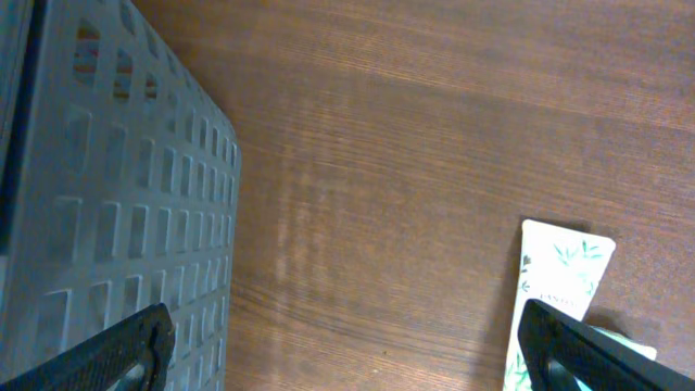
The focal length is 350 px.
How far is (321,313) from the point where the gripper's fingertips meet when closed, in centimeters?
27.7

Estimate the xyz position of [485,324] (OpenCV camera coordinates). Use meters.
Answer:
(0.133, 0.124, 0.341)

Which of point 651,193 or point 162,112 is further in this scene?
point 651,193

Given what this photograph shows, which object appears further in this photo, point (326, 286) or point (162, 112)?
point (326, 286)

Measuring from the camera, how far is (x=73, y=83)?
5.16 inches

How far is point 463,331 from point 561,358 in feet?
0.95

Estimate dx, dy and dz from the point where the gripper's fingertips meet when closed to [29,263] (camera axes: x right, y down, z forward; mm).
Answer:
(-105, -11, 21)

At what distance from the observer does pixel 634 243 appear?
33.6 centimetres

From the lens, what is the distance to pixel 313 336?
14.00 inches

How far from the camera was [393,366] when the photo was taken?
0.34 meters

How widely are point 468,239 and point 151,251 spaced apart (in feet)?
0.91

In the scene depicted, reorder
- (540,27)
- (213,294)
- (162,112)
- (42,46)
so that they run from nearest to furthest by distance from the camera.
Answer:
(42,46)
(162,112)
(213,294)
(540,27)

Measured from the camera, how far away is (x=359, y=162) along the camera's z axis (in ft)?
1.22

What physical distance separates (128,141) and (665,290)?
0.45m

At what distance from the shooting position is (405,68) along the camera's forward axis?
378mm

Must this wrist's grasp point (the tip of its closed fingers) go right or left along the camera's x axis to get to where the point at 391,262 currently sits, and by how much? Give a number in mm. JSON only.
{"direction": "right", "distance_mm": 44}

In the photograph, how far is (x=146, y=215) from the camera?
18.9cm

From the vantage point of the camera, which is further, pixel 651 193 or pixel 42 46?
pixel 651 193

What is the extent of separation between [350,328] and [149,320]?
290 mm

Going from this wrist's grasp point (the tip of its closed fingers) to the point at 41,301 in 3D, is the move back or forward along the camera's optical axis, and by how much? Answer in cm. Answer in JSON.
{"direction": "forward", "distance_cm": 2.7}

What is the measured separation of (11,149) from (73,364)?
3.37 inches

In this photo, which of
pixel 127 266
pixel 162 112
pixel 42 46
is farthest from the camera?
pixel 162 112

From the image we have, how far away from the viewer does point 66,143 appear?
0.13 metres

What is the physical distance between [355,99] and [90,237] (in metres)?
0.29

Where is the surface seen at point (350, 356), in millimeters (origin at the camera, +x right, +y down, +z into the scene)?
(1, 160, 350)

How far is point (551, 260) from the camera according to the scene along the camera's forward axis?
0.33 m

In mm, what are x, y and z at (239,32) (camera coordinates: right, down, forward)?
(-126, -189, 402)
